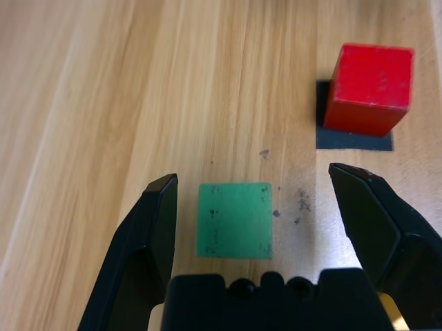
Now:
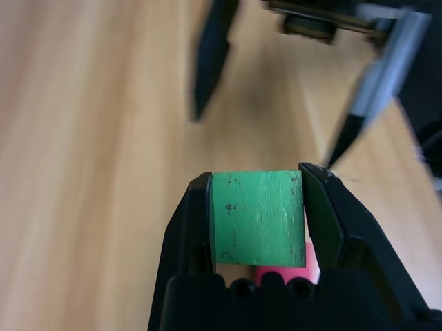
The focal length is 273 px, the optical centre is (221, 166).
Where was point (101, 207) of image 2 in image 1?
[161, 39]
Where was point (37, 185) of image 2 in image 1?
[93, 13]
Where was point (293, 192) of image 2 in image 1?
moved
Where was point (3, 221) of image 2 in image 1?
[58, 46]
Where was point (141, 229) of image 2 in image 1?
[204, 63]
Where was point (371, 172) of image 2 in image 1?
out of view
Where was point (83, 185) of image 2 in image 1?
[143, 16]
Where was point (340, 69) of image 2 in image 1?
out of view
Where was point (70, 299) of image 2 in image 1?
[123, 123]
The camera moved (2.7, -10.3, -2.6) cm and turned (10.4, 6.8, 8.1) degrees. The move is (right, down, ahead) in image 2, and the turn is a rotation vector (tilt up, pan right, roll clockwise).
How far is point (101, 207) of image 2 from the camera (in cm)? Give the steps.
Same point in image 1: (161, 39)
Lens distortion: small
Without the rotation = (161, 39) rotated by (-10.4, -6.8, -8.1) degrees = (117, 103)
Shift in y = 103 - 207 = -104 px
Pixels from centre = 103 - 166 = -63 px
Depth = (focal length * move down - pixels from centre * move ahead) / shift = (273 * (-10.3) - (-63) * (-2.6)) / (-104) = (-2811.9 - 163.8) / (-104) = -2975.7 / (-104) = 28.6 cm
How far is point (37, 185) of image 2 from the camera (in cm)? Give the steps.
Same point in image 1: (93, 13)
Lens distortion: small
Without the rotation = (93, 13) rotated by (-10.4, -6.8, -8.1) degrees = (46, 86)
Shift in y = 86 - 185 = -99 px
Pixels from centre = 86 - 166 = -80 px
Depth = (focal length * move down - pixels from centre * move ahead) / shift = (273 * (-10.3) - (-80) * (-2.6)) / (-99) = (-2811.9 - 208) / (-99) = -3019.9 / (-99) = 30.5 cm
